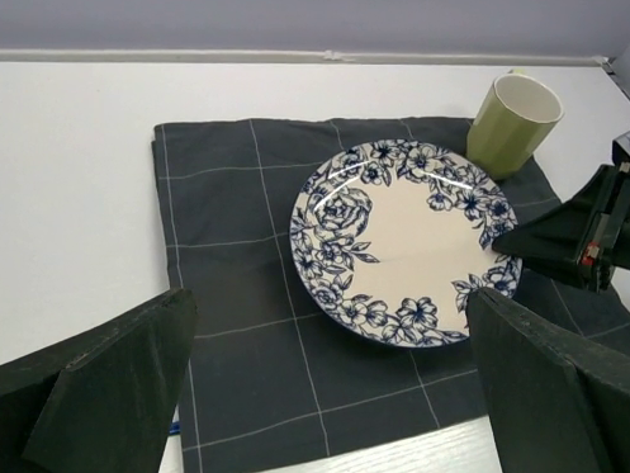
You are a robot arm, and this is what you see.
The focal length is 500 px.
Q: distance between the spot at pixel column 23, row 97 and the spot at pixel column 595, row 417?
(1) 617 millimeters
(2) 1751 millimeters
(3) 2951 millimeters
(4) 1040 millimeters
(1) 617 millimeters
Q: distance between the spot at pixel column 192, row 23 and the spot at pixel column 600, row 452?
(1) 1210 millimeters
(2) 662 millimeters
(2) 662 millimeters
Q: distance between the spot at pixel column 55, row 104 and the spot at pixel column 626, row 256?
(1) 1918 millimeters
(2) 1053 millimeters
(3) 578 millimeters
(3) 578 millimeters
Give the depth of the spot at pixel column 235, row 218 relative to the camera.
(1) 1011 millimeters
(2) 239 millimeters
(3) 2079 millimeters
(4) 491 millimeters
(4) 491 millimeters
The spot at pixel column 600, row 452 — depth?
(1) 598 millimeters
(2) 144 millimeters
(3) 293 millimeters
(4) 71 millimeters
(4) 71 millimeters
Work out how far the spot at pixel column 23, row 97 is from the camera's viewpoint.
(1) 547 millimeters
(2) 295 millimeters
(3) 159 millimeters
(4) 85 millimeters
(1) 547 millimeters
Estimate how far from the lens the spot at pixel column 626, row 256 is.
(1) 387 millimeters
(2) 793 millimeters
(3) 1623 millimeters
(1) 387 millimeters
